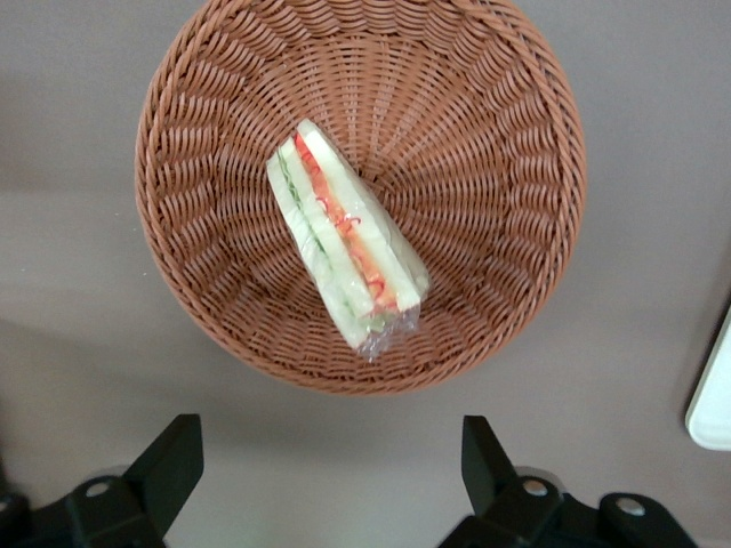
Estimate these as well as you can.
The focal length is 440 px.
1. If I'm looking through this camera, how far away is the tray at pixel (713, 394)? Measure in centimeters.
39.9cm
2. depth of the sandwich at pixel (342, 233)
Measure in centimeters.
25.7cm
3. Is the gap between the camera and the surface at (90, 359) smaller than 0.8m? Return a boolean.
True
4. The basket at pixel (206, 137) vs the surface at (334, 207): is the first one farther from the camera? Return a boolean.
True
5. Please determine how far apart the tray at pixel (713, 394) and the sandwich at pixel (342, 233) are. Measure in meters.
0.380m
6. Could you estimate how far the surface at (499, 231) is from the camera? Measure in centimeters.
33.5cm
